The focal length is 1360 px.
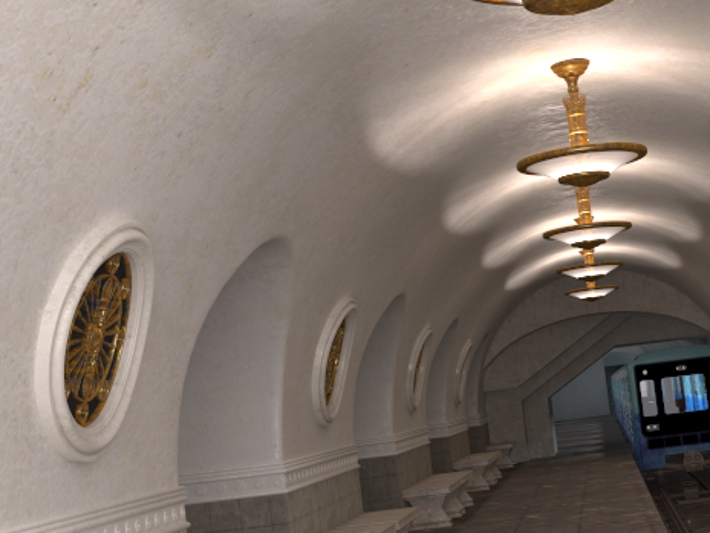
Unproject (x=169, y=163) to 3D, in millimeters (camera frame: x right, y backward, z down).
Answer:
(-942, -7138, -527)

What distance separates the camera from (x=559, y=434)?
4633 cm

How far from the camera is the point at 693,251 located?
21.5 meters

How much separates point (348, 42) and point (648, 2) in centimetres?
215

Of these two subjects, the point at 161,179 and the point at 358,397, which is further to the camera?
the point at 358,397

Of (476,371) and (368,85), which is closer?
(368,85)

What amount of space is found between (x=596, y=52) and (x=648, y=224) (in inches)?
418

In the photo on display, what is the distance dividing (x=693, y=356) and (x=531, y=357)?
4304 millimetres

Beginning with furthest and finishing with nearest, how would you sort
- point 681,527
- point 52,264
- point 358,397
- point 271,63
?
1. point 681,527
2. point 358,397
3. point 271,63
4. point 52,264

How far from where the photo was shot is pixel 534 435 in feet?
103

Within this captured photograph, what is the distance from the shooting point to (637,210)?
1899cm

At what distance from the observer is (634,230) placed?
843 inches

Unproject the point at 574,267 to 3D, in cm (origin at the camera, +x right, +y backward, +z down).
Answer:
(316, -1934, 1)

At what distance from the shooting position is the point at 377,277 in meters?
13.8

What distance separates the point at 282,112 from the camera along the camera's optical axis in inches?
319

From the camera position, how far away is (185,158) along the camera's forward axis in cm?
732

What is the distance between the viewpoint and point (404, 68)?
8994mm

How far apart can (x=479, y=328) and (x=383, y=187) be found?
1429 centimetres

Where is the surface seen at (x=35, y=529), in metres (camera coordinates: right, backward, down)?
(-1.44, -6.35, 1.20)

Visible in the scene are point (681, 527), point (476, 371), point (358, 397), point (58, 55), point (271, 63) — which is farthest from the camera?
point (476, 371)

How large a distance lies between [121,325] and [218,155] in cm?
108

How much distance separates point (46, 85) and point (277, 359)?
577 centimetres

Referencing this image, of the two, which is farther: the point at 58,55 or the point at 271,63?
the point at 271,63
